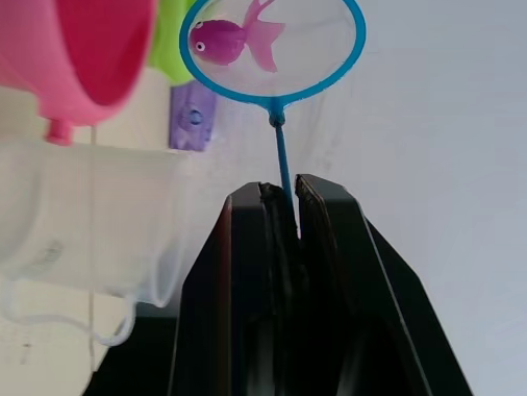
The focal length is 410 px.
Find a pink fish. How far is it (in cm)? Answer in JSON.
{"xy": [218, 42], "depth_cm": 16.7}
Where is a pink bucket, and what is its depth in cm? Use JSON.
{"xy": [53, 23], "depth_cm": 10.4}
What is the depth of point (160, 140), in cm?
48.7
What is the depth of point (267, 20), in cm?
16.3
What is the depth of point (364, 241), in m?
0.07
